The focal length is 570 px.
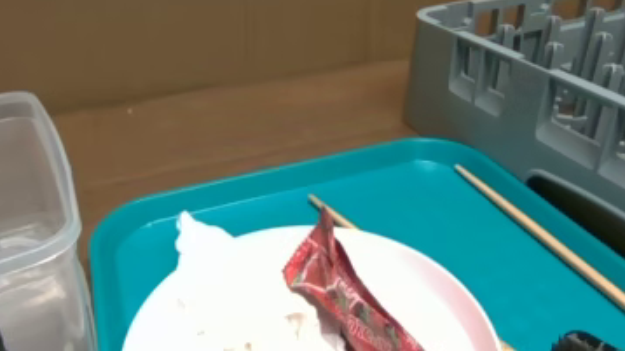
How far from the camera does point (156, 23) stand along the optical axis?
1.831 ft

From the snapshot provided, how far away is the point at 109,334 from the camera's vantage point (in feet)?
0.998

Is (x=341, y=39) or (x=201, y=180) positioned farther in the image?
(x=341, y=39)

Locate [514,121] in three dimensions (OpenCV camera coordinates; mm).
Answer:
(145, -39, 417)

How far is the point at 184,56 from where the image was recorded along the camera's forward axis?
586mm

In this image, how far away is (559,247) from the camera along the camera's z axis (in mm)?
371

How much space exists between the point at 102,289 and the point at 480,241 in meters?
0.242

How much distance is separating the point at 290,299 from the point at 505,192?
0.201 metres

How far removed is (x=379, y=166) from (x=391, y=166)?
10 mm

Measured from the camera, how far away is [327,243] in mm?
326

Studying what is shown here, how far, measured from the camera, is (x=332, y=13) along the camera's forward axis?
2.033 ft

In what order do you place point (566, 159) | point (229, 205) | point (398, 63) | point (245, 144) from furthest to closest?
point (398, 63)
point (245, 144)
point (229, 205)
point (566, 159)

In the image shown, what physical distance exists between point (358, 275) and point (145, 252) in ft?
0.465

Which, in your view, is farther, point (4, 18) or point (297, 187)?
point (4, 18)

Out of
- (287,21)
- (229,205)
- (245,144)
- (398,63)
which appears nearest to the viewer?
(229,205)

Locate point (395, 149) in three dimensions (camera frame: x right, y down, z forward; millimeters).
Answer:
(66, -21, 459)

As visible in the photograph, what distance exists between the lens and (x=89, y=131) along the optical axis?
1.734 feet

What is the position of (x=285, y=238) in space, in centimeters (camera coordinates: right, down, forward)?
(-1.7, 3.9, 35.5)

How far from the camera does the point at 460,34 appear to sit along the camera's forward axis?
0.450 m

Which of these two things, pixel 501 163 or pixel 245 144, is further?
pixel 245 144

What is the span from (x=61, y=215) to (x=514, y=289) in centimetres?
25.5

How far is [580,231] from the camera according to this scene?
1.212 ft

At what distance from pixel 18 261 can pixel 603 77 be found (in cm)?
53.3
